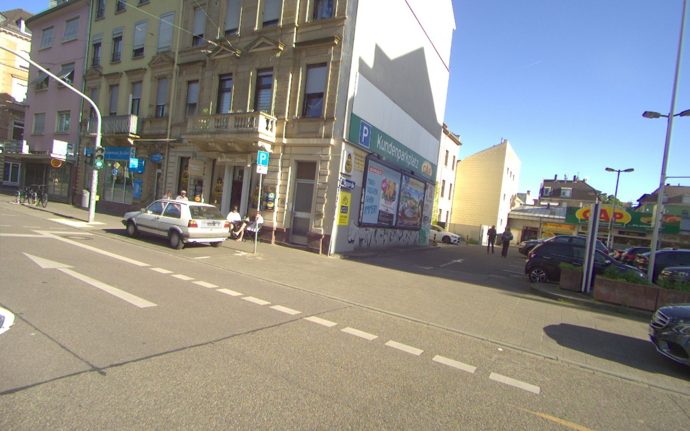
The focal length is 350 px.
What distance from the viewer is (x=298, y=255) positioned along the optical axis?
12196 millimetres

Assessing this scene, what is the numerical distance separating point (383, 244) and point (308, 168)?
5478mm

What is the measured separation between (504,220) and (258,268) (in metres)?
43.7

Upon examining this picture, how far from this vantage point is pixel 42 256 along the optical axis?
7434 millimetres

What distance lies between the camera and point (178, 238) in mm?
10666

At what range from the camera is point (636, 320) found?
26.6ft

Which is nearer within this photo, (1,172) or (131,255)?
(131,255)

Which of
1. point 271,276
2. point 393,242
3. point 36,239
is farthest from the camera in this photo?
point 393,242

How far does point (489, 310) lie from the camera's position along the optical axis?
7.60 m

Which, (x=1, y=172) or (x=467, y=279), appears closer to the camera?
(x=467, y=279)

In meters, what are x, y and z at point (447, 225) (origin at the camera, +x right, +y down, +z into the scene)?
(10.81, 0.02, 37.81)

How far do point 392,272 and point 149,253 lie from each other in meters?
7.07

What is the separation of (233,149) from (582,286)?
1378 cm

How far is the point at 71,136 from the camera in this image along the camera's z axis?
23612 mm

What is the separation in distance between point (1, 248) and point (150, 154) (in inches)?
499

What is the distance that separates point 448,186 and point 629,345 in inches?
1531

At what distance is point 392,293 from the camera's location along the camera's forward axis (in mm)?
8290

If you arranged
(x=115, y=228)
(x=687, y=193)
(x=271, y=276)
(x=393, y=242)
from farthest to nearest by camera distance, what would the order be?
1. (x=687, y=193)
2. (x=393, y=242)
3. (x=115, y=228)
4. (x=271, y=276)

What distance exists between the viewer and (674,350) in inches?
212

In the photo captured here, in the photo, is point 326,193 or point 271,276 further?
point 326,193

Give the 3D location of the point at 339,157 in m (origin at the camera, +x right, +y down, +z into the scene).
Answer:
(-0.24, -2.36, 12.94)

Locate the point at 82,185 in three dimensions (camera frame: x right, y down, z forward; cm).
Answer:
(-1706, -249, 2294)

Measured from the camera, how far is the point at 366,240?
1526 cm
